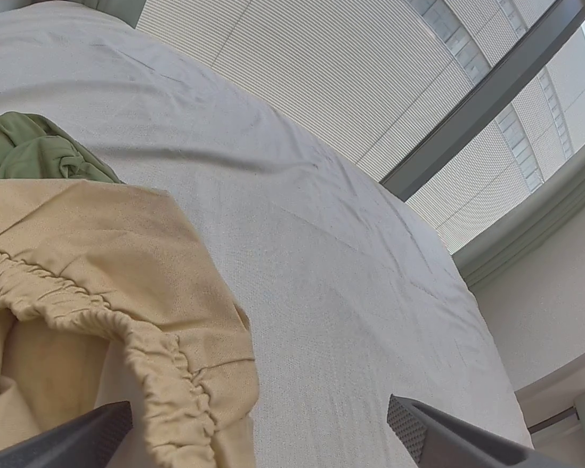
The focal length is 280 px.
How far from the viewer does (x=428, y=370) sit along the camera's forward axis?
43.8 cm

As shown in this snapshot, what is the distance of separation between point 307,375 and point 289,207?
29.0cm

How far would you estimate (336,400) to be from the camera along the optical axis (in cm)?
26.6

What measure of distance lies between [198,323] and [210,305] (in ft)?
0.052

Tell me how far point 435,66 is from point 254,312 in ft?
4.470

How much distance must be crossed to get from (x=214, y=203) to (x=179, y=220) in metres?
0.185

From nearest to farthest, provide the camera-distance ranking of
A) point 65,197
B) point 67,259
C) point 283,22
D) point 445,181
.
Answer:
point 67,259 → point 65,197 → point 283,22 → point 445,181

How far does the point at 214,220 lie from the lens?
32.8 centimetres

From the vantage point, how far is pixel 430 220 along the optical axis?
1.542 meters

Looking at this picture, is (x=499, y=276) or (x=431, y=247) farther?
(x=499, y=276)

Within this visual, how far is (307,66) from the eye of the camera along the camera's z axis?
1.046 metres

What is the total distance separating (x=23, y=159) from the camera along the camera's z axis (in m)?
0.133

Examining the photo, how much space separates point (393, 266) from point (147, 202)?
1.924 feet

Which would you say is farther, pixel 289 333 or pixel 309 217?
pixel 309 217

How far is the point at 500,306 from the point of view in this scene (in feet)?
5.388

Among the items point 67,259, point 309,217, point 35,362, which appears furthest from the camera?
point 309,217

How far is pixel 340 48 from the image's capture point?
1.017m

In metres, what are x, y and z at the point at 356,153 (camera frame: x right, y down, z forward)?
(0.315, -0.394, 1.346)

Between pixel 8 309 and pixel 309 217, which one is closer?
pixel 8 309

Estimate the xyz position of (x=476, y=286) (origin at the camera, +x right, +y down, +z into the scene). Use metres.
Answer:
(1.306, 0.335, 1.757)

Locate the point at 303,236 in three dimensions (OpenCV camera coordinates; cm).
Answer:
(1.9, 0.4, 44.5)

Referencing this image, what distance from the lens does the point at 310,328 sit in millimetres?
314

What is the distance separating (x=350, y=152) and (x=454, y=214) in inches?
29.00
